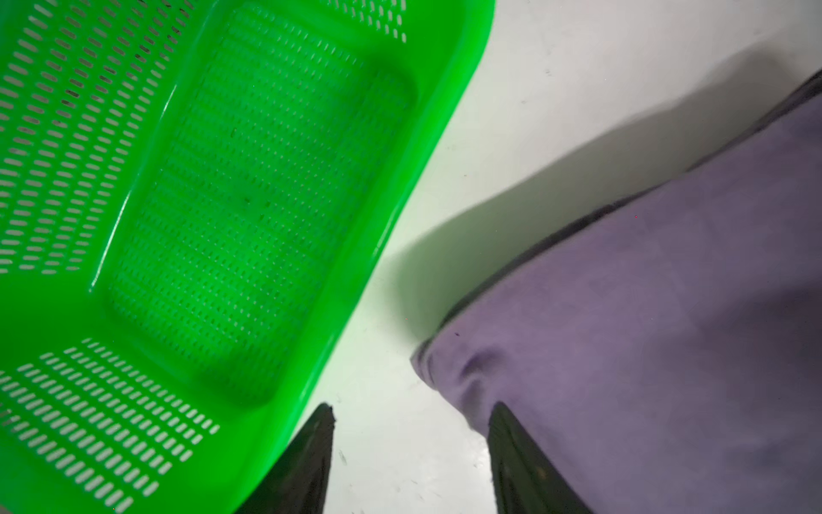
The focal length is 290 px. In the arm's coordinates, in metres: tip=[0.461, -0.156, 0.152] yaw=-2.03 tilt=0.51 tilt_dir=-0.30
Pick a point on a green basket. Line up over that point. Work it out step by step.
Green basket: at (437, 133)
Spot straight below the gripper: (422, 326)
Error right in the image ≈ 0.013 m
Error up in the image ≈ 0.103 m
Image right, in the arm's axes = (cos(yaw), sin(yaw)) = (cos(-2.03), sin(-2.03)) = (-0.443, -0.896)
Image up, in the arm's axes = (-sin(yaw), cos(yaw)) = (0.896, -0.443)
Move = error right × image right + error up × image up = 0.013 × (-0.443, -0.896) + 0.103 × (0.896, -0.443) = (0.087, -0.057) m
Target = tip + move = (0.461, -0.156) + (0.087, -0.057) = (0.548, -0.213) m
Distance to move = √(0.087² + (-0.057)²) = 0.104 m
Lined up to begin with (within 0.02 m)? 0.104 ≥ 0.02, so no
